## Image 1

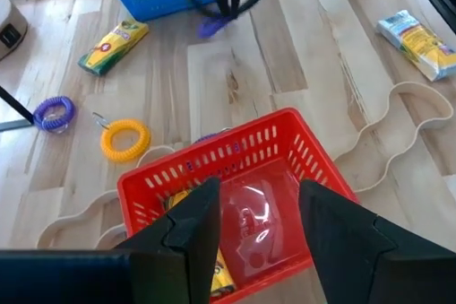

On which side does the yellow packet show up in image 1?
Right.
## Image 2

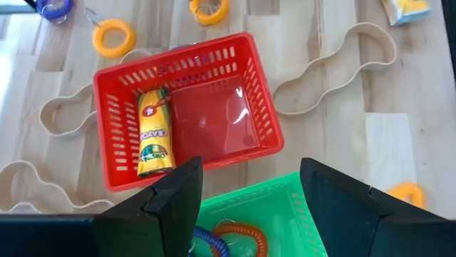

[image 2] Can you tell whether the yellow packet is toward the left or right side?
Left.
